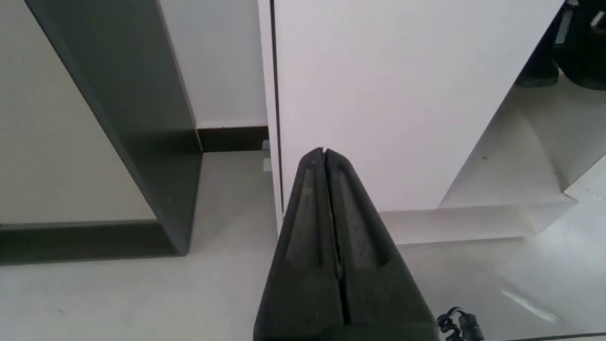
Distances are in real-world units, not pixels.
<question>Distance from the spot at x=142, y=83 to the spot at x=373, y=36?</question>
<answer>30.6 centimetres</answer>
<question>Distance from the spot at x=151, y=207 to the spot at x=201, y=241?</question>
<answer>17.1 centimetres</answer>
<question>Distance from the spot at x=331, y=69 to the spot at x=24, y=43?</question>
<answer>26.6 centimetres</answer>
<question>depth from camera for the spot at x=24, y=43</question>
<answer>28.8 centimetres</answer>
